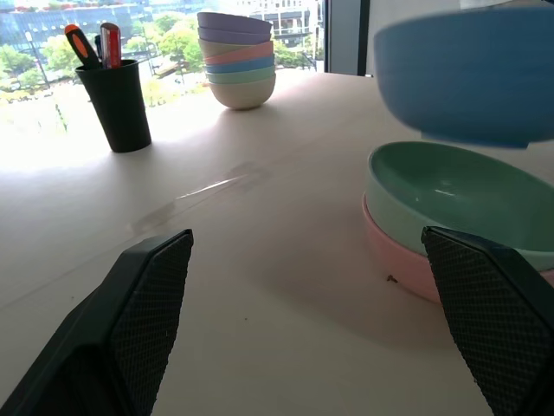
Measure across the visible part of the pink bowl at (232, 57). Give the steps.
Actual span ≈ 11.9 cm
Opposite edges: (207, 64), (273, 47)
Apparent span = √((273 - 207)² + (64 - 47)²) = 68 px
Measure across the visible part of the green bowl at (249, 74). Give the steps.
Actual span ≈ 11.9 cm
Opposite edges: (208, 79), (274, 72)
Apparent span = √((274 - 208)² + (79 - 72)²) = 66 px
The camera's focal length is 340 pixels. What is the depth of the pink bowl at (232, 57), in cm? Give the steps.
Distance from the camera = focal length · actual span / apparent span = 340 · 11.9 / 68 = 59.5 cm
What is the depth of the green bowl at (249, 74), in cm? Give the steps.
Distance from the camera = focal length · actual span / apparent span = 340 · 11.9 / 66 = 61.3 cm
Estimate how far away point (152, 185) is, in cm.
40.3
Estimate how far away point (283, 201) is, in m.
0.349
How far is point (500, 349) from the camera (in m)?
0.068
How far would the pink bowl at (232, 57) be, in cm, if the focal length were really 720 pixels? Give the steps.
Distance from the camera = focal length · actual span / apparent span = 720 · 11.9 / 68 = 126.0 cm
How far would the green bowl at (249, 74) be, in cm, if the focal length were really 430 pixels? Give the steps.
Distance from the camera = focal length · actual span / apparent span = 430 · 11.9 / 66 = 77.5 cm
